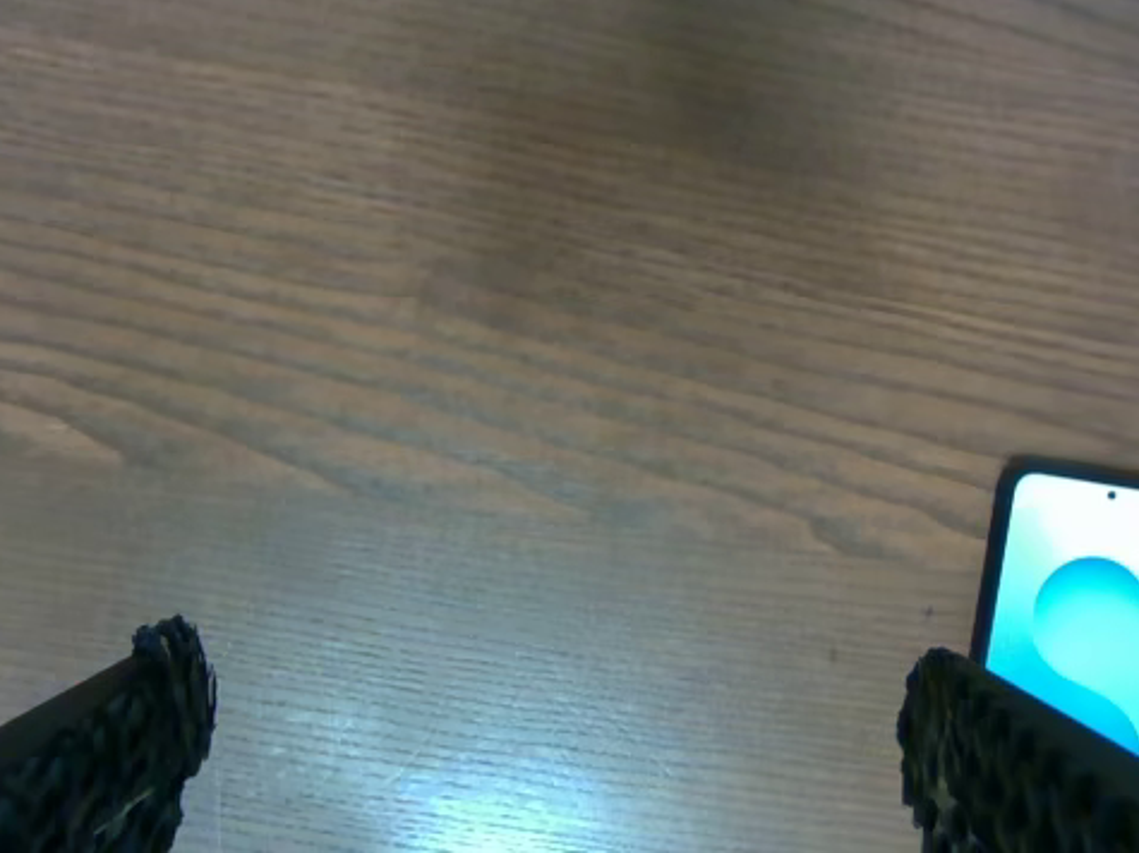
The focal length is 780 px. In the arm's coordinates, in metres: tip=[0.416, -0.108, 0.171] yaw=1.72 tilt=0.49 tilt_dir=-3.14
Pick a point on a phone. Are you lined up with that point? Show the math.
Phone: at (1099, 530)
Spot straight below the gripper: (516, 536)
Error right in the image ≈ 0.207 m
Error up in the image ≈ 0.002 m
Image right, in the arm's axes = (cos(yaw), sin(yaw)) = (cos(1.72), sin(1.72)) = (-0.149, 0.989)
Image up, in the arm's axes = (-sin(yaw), cos(yaw)) = (-0.989, -0.149)
Move = error right · image right + error up · image up = 0.207 · (-0.149, 0.989) + 0.002 · (-0.989, -0.149) = (-0.033, 0.204) m
New position = tip + move = (0.416, -0.108) + (-0.033, 0.204) = (0.383, 0.096) m
Distance to move = √((-0.033)² + 0.204²) = 0.207 m
Lined up (within 0.02 m)? 0.207 ≥ 0.02, so no
